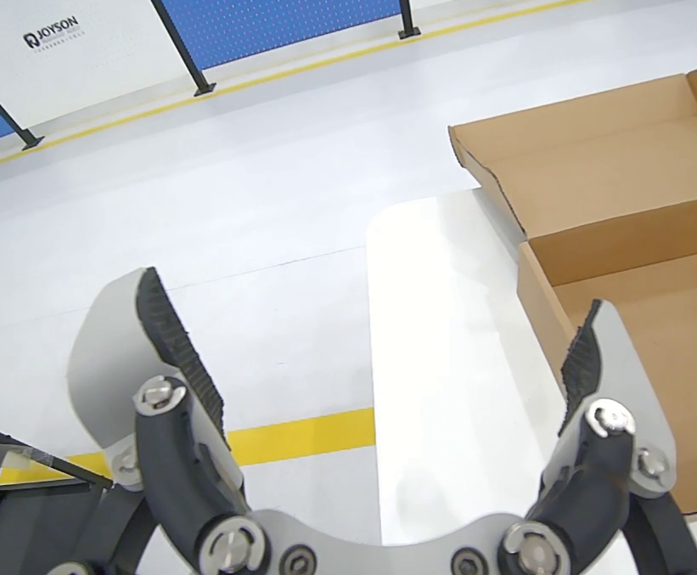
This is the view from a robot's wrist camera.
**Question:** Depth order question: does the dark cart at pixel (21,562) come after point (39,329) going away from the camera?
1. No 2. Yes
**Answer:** 1

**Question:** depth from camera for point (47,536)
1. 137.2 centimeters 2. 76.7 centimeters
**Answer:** 2

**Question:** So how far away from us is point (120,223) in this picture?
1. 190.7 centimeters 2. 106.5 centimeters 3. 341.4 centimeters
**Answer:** 1

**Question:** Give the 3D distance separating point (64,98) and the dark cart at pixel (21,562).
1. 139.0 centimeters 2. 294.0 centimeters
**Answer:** 2

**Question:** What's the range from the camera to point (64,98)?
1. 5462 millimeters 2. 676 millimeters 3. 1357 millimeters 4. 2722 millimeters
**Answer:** 4

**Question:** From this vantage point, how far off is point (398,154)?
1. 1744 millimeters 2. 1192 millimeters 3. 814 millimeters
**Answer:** 1

